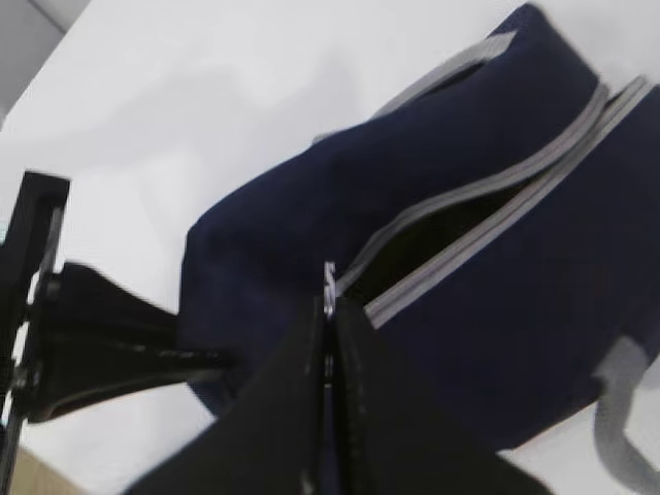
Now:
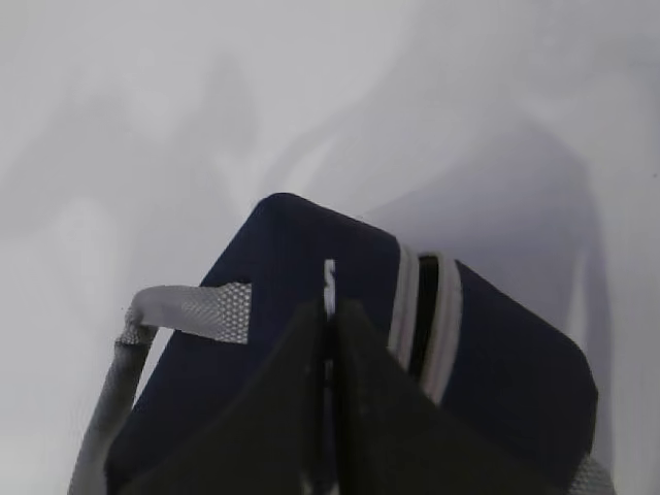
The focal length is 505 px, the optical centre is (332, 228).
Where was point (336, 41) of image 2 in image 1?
[433, 33]
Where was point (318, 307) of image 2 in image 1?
on the gripper
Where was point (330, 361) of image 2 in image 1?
on the gripper
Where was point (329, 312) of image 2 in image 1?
on the gripper
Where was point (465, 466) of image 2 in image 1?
on the gripper
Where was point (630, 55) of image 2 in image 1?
out of view
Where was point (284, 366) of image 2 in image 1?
on the gripper
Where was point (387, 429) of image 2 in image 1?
on the gripper
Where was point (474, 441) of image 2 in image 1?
on the gripper
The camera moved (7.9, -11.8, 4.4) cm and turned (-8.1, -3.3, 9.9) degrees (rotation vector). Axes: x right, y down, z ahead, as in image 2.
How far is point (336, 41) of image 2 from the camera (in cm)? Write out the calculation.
Same point in image 1: (433, 33)
Lens distortion: small
Without the rotation = (433, 33) rotated by (8.1, 3.3, -9.9) degrees = (427, -76)
Parallax in y = -76 - 41 = -117 px
Pixels from centre = -76 - 228 = -304 px
Depth = (focal length · move down - pixels from centre · move ahead) / parallax = (505 · (-11.8) - (-304) · 4.4) / (-117) = (-5959 - (-1337.6)) / (-117) = -4621.4 / (-117) = 39.5 cm
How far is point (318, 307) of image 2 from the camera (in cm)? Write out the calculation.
Same point in image 1: it moves with the camera, so can't triangulate
Depth ≈ 11.2 cm
